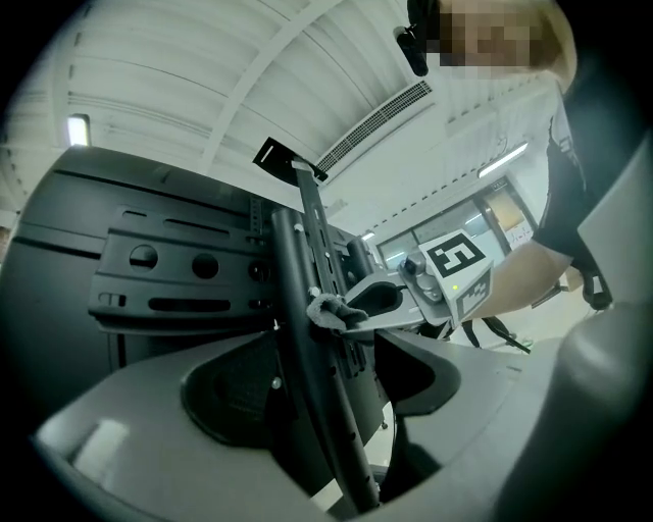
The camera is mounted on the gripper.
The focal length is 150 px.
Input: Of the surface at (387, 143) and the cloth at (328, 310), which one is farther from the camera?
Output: the surface at (387, 143)
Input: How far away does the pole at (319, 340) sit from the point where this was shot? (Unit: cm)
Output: approx. 16.0cm
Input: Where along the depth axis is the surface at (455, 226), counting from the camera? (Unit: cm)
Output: approx. 285.6cm
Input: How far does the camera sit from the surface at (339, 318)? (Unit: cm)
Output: approx. 16.2cm
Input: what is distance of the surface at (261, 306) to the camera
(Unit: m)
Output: approx. 0.180m
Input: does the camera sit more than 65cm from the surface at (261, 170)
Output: yes
